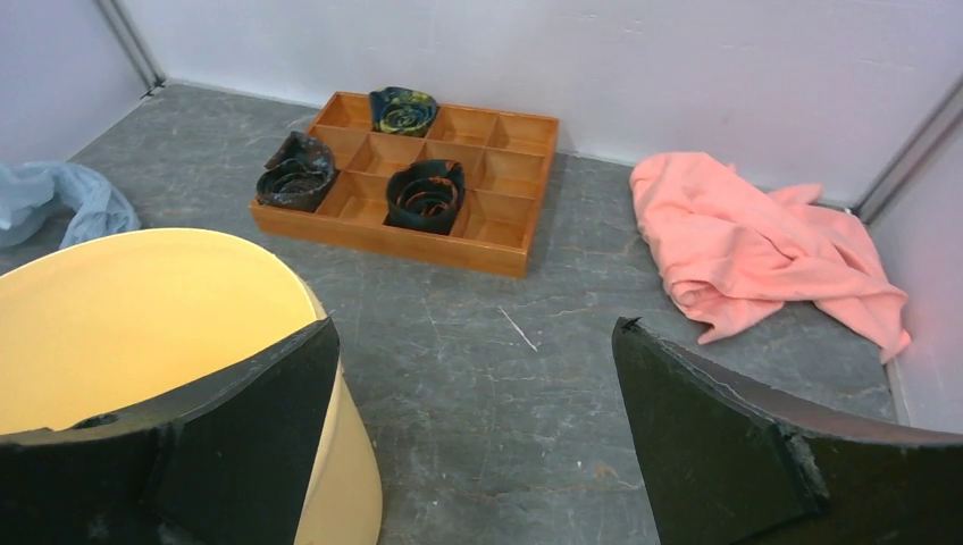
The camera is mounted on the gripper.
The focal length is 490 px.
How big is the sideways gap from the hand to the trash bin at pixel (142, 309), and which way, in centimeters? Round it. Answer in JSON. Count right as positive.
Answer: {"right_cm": -22}
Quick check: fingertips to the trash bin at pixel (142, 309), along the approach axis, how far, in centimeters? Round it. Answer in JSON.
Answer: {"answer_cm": 10}
